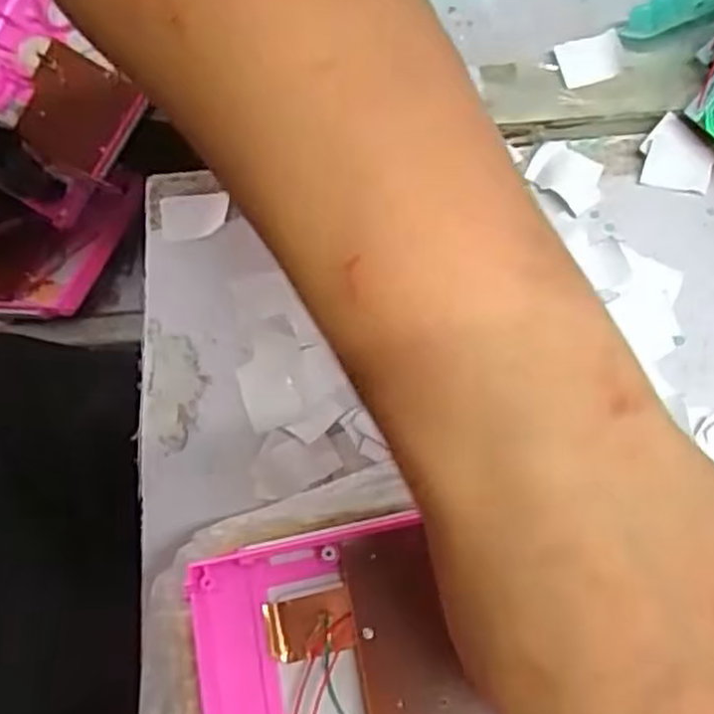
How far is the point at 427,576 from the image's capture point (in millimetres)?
245

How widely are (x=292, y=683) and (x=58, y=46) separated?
515 millimetres

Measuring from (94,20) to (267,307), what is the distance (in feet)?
0.459

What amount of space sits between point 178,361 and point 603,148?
0.206 meters

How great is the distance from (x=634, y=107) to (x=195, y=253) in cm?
20.0

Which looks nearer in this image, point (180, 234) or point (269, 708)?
point (269, 708)

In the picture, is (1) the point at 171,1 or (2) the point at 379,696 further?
(2) the point at 379,696

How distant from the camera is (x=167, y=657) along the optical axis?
25.3 centimetres

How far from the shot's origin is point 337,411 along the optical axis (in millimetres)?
308

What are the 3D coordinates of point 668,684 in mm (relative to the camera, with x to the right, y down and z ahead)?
(67, 70, 153)

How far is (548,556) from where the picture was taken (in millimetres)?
151

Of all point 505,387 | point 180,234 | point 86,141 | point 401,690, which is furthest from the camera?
point 86,141

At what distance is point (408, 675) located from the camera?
236 mm

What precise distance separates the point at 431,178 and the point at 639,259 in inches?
7.47

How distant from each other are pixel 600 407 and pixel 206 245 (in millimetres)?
227

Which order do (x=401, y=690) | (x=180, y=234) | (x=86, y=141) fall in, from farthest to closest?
(x=86, y=141)
(x=180, y=234)
(x=401, y=690)

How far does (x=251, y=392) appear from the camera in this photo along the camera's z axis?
31.7 centimetres

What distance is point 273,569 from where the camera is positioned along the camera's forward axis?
26.2 cm

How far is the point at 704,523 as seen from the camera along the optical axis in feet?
0.524

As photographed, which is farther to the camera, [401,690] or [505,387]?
[401,690]

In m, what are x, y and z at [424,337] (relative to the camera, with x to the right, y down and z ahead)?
(0.014, -0.004, 0.151)

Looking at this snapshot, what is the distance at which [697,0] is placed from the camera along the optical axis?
0.298m

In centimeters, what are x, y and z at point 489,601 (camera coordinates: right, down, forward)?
(2.8, 5.2, 15.8)
